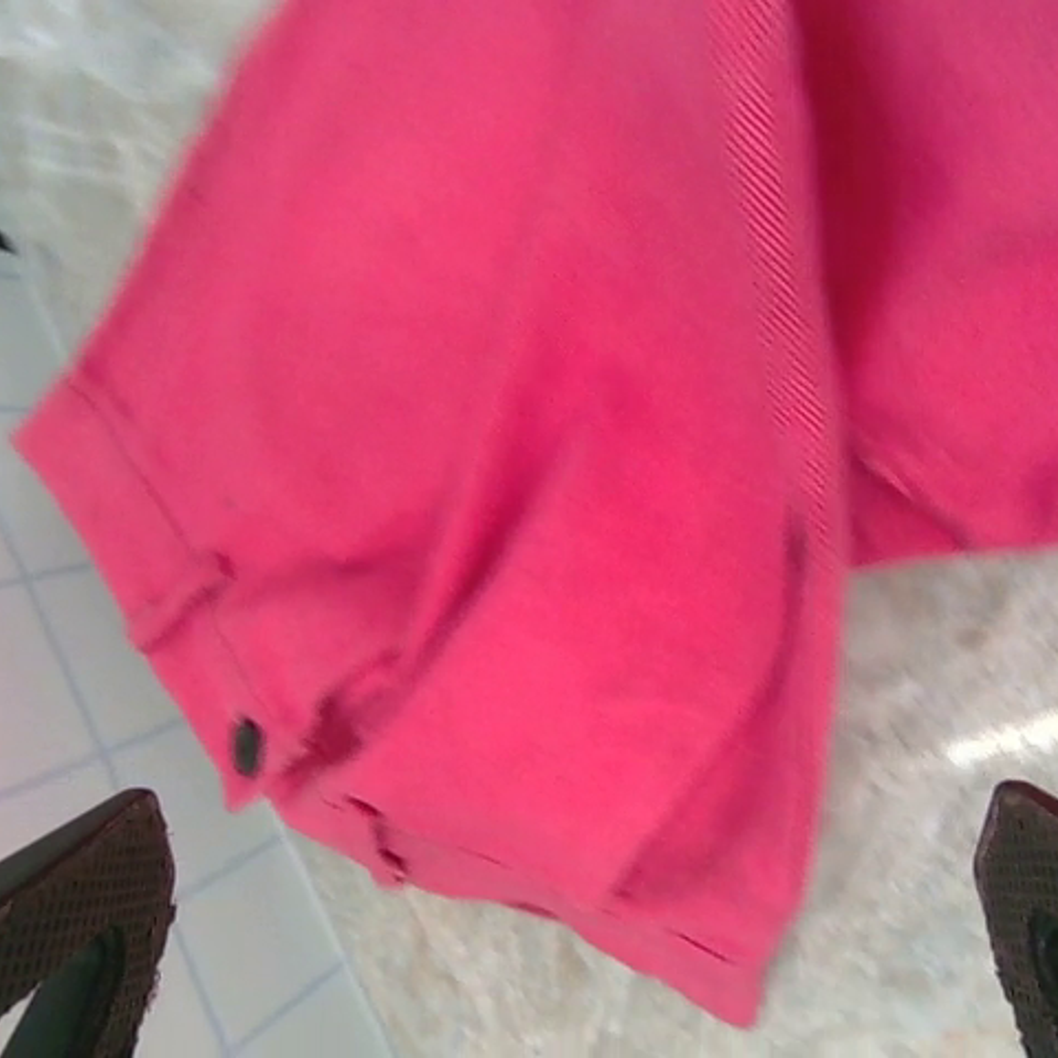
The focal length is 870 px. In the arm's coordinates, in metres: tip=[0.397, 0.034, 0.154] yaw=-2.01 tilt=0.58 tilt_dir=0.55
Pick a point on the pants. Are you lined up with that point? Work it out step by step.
Pants: pixel (516, 444)
Spot straight below the gripper: (846, 583)
Gap right in the image ≈ -0.086 m
Gap up in the image ≈ 0.036 m
Image right, in the arm's axes = (cos(yaw), sin(yaw)) = (cos(-2.01), sin(-2.01)) = (-0.425, -0.905)
Image up, in the arm's axes = (-sin(yaw), cos(yaw)) = (0.905, -0.425)
Move = gap right × image right + gap up × image up = -0.086 × (-0.425, -0.905) + 0.036 × (0.905, -0.425) = (0.069, 0.063) m
Goal = tip + move = (0.397, 0.034) + (0.069, 0.063) = (0.466, 0.097) m
Distance to move = √(0.069² + 0.063²) = 0.093 m
Lined up (within 0.02 m)? 0.093 ≥ 0.02, so no
